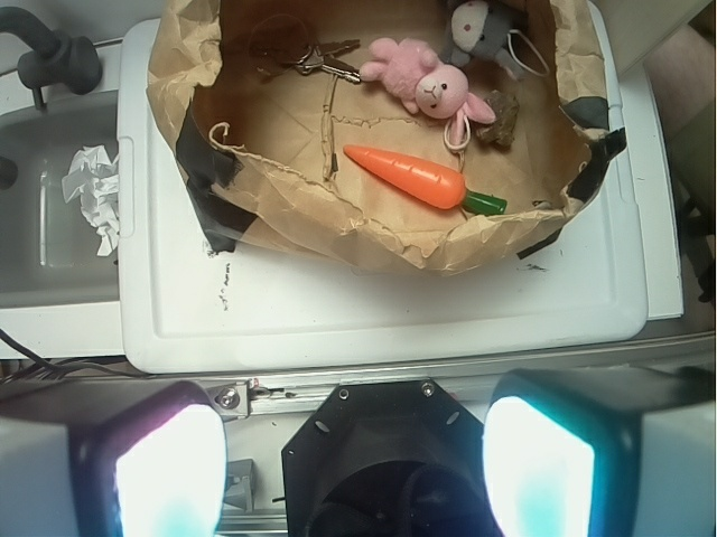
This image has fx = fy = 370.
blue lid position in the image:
not found
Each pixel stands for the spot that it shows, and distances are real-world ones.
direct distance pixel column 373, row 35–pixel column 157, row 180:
0.214 m
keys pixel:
column 312, row 58
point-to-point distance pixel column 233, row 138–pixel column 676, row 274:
0.376 m
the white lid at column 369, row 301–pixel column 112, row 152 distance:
0.257 m
